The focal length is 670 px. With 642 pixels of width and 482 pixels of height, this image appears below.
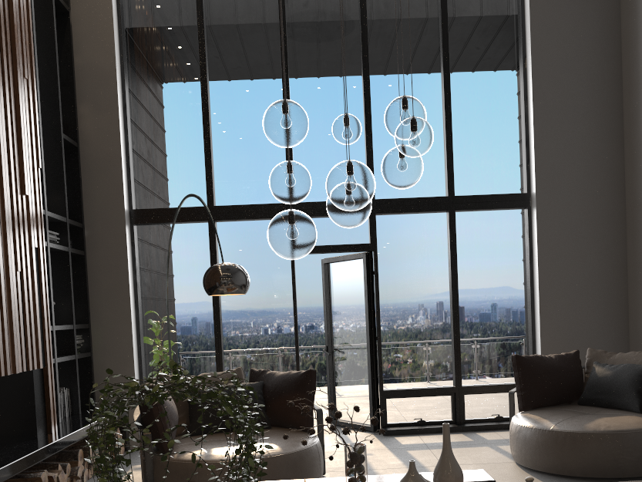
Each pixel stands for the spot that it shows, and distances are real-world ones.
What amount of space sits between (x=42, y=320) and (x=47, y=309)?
12 centimetres

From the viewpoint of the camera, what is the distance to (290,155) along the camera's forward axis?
7374 millimetres

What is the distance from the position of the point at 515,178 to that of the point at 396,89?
161 cm

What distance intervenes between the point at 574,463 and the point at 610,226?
3.17 metres

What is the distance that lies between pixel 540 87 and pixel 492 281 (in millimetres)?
2062

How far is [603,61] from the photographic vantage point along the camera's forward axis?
732 centimetres

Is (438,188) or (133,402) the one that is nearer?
(133,402)

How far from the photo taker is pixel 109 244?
23.3 feet

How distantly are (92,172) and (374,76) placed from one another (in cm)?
312

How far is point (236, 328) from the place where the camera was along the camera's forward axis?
7288 mm

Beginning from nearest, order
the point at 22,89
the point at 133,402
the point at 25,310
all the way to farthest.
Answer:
the point at 133,402 < the point at 25,310 < the point at 22,89

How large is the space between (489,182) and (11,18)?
4730 mm

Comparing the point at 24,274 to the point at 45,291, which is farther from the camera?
the point at 45,291

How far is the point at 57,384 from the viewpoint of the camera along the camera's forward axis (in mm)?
5985

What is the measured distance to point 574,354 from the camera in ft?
19.9

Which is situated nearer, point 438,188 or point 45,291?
point 45,291

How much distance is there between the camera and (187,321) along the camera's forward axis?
7.29 m

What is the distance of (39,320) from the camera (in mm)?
5403

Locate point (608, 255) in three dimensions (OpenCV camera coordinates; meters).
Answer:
(3.04, 0.15, 7.11)

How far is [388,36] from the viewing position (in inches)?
300

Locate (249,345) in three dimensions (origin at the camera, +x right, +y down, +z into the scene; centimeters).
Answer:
(-78, 113, 727)

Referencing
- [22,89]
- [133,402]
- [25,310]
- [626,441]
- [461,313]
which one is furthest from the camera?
[461,313]

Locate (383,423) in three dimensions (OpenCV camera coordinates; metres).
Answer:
(0.67, 1.96, 7.08)
